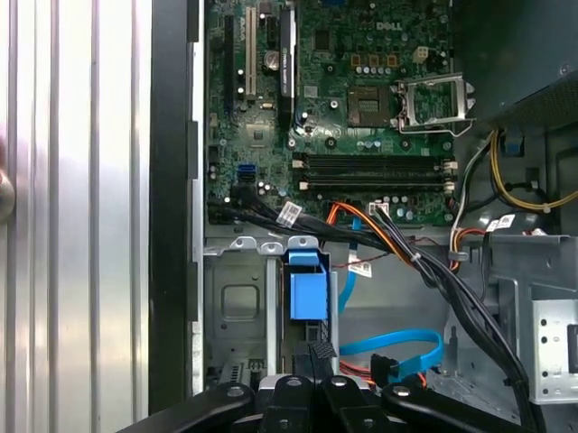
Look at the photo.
Prompt: What's the camera's distance to the spot at (420, 240), in centimeters? No need to be exact.
Response: 36

Prompt: What depth would a depth sensor at the camera report for the spot at (429, 216), in centimeters? No need to be exact.
Response: 36

Prompt: closer to camera: the spot at (191, 125) or the spot at (142, 327)?
Response: spot at (191, 125)

Prompt: Depth to the spot at (93, 271), please. I need it in centimeters. No need to be exact.
Response: 35

Prompt: Check whether the distance from the camera to the spot at (265, 175) exceeds 20 centimetres.
Response: yes

Prompt: Range to the spot at (76, 200), in centimeters? No need to be exact.
Response: 35

